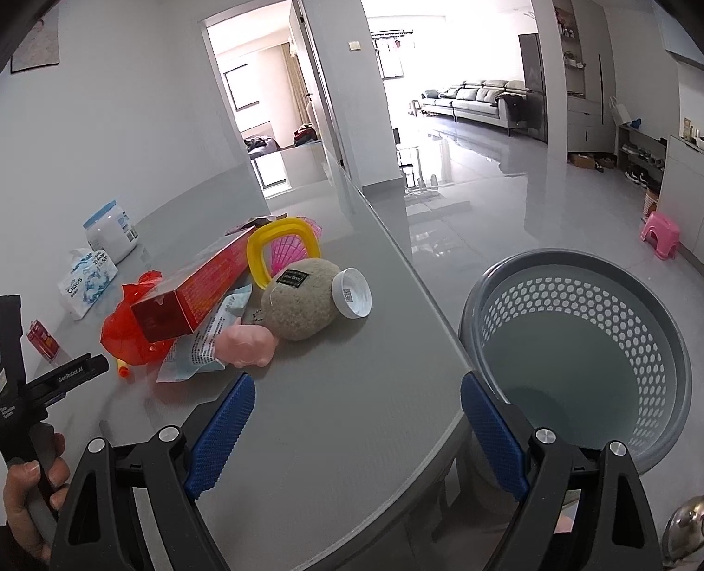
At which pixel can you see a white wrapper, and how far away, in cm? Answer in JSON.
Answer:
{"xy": [207, 345], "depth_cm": 20.7}

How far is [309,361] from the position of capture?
0.214 metres

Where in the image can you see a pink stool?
(661, 232)

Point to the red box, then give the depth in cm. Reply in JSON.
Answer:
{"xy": [193, 289], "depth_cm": 19.0}

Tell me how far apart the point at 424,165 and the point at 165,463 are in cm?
314.8

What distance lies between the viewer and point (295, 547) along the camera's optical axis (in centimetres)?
10.8

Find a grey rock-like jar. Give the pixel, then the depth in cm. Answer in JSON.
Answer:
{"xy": [303, 304], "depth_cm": 21.2}

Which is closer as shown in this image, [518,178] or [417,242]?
[417,242]

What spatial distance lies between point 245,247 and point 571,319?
1.386ft

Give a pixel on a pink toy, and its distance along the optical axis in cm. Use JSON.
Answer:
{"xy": [247, 345], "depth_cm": 20.0}

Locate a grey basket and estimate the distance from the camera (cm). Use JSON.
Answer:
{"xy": [584, 364], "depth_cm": 28.4}

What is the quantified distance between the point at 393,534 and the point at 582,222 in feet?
7.240

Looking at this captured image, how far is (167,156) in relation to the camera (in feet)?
5.045

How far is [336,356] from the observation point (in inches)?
8.37

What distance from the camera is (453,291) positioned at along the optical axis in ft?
4.268

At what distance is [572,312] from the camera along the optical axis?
0.296 meters

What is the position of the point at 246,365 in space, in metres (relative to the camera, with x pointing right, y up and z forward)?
(-0.090, -0.067, 0.224)

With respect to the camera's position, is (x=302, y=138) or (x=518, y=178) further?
(x=302, y=138)

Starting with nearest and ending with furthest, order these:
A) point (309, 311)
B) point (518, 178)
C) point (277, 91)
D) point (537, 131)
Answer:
point (309, 311)
point (518, 178)
point (537, 131)
point (277, 91)

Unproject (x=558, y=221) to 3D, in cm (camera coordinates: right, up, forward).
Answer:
(141.8, 47.2, 156.4)

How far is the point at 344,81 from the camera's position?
180.2 cm

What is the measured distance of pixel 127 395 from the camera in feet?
0.735

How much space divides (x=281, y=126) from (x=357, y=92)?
4.150 m
